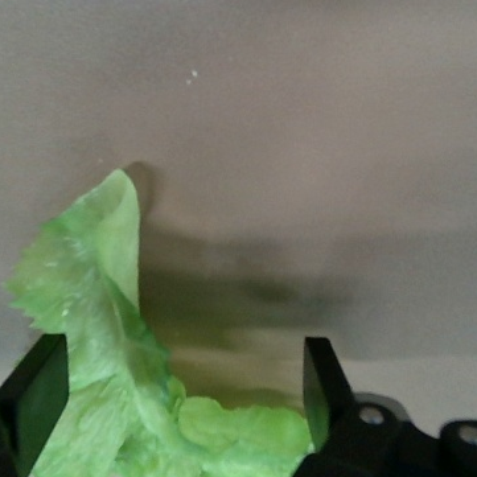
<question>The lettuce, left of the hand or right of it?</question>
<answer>left</answer>
